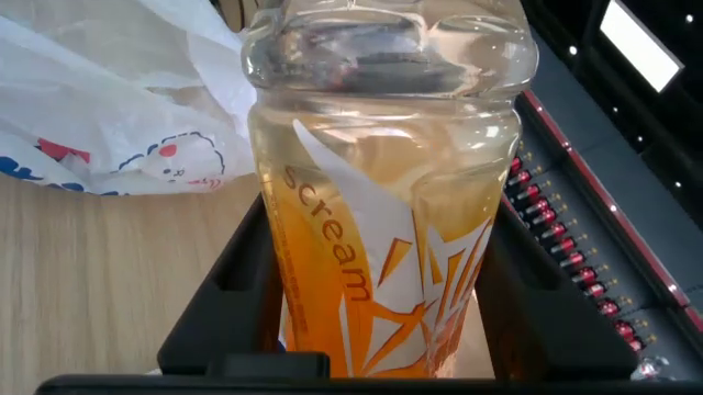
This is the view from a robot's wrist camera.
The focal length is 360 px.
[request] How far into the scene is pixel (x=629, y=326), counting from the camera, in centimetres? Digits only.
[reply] 158.7
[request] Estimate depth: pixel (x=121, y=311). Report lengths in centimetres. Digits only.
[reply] 18.5
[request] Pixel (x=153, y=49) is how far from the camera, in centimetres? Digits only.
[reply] 28.4
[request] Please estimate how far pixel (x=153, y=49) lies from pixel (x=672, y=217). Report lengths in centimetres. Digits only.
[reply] 248.3
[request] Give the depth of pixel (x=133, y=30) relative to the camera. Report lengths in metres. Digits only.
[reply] 0.272
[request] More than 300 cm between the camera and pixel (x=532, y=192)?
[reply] no
